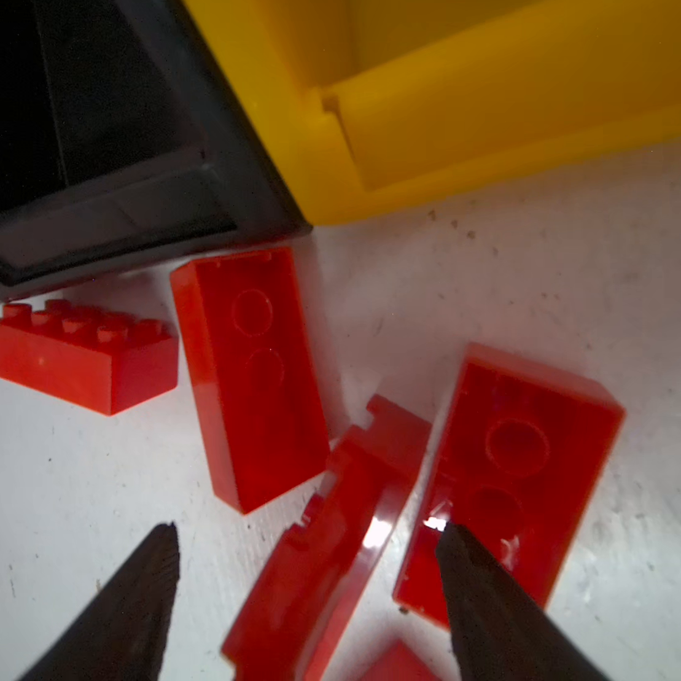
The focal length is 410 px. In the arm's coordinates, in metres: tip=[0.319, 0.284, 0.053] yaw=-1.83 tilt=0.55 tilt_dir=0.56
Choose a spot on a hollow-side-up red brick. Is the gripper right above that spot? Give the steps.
Hollow-side-up red brick: pixel (523, 454)
Spot straight below the gripper: (314, 548)
Error right in the image ≈ 0.043 m
Error up in the image ≈ 0.020 m
Image right, in the arm's axes = (cos(yaw), sin(yaw)) = (cos(-1.83), sin(-1.83)) = (-0.256, -0.967)
Image up, in the arm's axes = (-sin(yaw), cos(yaw)) = (0.967, -0.256)
Move = error right × image right + error up × image up = 0.043 × (-0.256, -0.967) + 0.020 × (0.967, -0.256) = (0.008, -0.047) m
Goal = tip + move = (0.319, 0.284) + (0.008, -0.047) = (0.327, 0.237) m
Distance to move = √(0.008² + (-0.047)²) = 0.048 m
Lined up (within 0.02 m)? 0.048 ≥ 0.02, so no
